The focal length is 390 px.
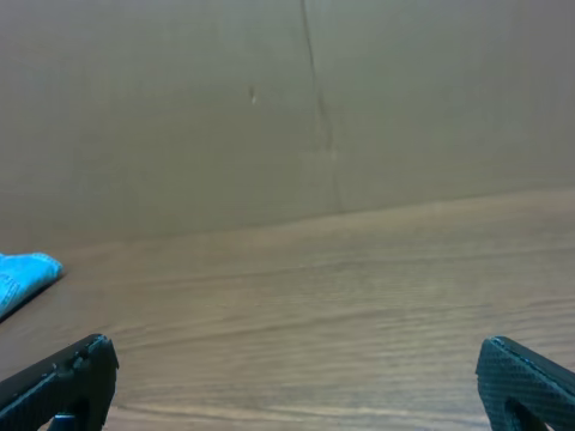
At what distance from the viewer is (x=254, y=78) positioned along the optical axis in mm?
577

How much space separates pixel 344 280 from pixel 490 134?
0.302 m

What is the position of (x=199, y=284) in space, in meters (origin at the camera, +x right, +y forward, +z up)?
(-0.122, 0.546, -0.096)

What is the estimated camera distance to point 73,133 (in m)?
0.686

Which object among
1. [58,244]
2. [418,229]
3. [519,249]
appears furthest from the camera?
[58,244]

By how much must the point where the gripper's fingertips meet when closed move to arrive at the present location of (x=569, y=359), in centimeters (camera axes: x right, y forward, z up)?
(21.6, 19.8, -7.7)

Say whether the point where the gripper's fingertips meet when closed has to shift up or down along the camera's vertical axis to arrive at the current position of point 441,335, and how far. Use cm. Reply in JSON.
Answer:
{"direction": "down", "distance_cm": 7.5}

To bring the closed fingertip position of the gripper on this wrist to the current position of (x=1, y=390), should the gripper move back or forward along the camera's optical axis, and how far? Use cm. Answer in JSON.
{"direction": "back", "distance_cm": 3.0}

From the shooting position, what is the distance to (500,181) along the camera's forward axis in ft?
1.859

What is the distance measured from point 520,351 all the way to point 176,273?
0.561 metres

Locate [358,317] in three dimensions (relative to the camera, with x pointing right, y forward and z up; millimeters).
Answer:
(74, 400, -106)

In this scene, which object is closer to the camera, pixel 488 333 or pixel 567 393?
pixel 567 393

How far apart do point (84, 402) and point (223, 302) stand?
41.2 centimetres

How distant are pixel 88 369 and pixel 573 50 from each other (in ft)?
2.009

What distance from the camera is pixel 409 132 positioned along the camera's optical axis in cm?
56.5

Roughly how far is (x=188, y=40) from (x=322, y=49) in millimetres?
199

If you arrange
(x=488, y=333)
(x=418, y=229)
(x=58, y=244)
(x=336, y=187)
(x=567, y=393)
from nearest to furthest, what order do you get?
(x=567, y=393), (x=488, y=333), (x=418, y=229), (x=336, y=187), (x=58, y=244)

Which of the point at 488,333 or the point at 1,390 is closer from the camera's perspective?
the point at 1,390

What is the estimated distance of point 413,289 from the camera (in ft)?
1.375

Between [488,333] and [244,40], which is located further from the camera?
[244,40]

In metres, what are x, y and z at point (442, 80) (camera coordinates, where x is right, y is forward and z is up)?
(0.213, 0.525, 0.185)

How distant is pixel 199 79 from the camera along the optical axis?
595 millimetres

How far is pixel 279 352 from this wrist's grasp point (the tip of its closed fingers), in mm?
304

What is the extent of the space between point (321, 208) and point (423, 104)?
226 mm

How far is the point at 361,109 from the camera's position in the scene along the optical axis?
0.565 meters

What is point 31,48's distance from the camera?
0.630 metres

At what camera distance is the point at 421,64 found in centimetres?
52.1
